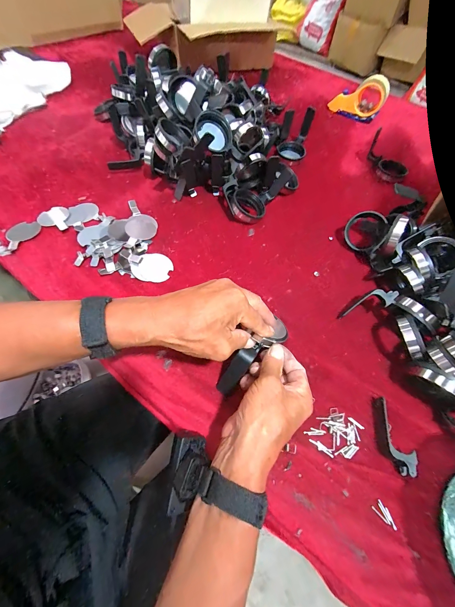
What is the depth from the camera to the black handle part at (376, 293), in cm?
39.1
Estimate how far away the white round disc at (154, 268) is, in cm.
43.3
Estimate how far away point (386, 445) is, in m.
0.300
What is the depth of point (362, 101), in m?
0.727
